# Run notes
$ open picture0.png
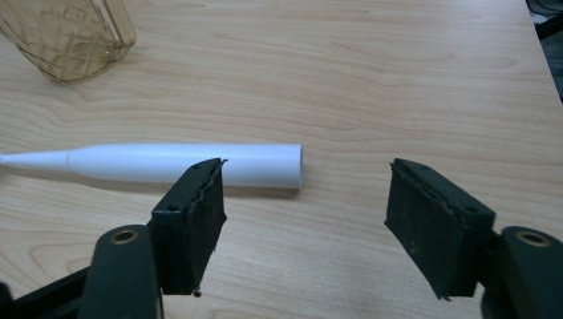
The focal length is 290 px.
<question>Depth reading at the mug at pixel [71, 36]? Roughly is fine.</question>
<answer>around 23 centimeters</answer>
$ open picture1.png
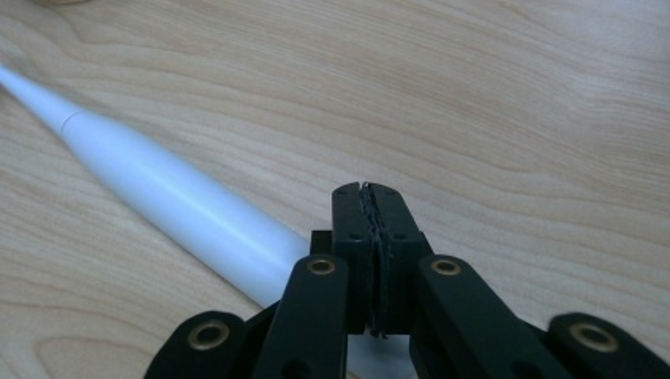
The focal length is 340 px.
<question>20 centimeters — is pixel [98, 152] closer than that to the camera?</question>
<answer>yes</answer>
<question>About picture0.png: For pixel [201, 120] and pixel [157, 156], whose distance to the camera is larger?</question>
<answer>pixel [201, 120]</answer>
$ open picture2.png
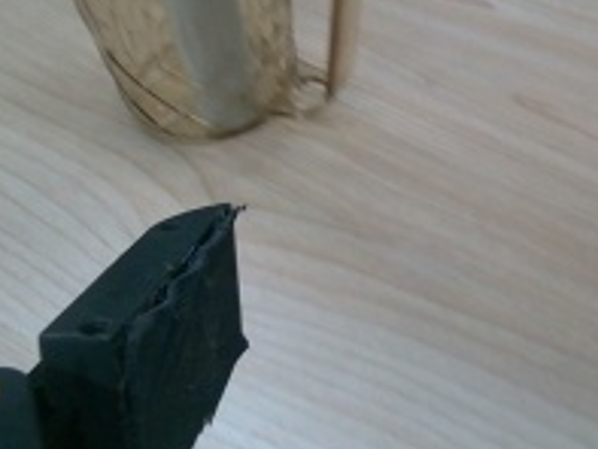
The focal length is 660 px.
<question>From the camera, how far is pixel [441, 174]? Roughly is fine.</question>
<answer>around 24 centimeters</answer>
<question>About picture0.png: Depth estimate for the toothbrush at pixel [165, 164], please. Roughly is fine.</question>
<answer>around 17 centimeters</answer>
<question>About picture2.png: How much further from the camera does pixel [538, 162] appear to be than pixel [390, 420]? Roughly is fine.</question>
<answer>around 5 centimeters</answer>
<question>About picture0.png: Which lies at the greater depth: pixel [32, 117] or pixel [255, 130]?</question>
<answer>pixel [32, 117]</answer>
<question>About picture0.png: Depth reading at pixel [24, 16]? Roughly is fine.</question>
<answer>around 21 centimeters</answer>
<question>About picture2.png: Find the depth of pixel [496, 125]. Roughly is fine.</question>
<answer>around 26 centimeters</answer>
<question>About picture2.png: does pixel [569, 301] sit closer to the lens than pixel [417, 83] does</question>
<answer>yes</answer>
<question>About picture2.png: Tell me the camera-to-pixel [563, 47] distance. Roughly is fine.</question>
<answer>around 28 centimeters</answer>
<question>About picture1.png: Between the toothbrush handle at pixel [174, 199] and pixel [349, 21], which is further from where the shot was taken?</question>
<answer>pixel [349, 21]</answer>
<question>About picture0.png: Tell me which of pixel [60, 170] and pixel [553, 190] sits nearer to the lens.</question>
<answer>pixel [553, 190]</answer>
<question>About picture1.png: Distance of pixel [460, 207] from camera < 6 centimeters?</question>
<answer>no</answer>
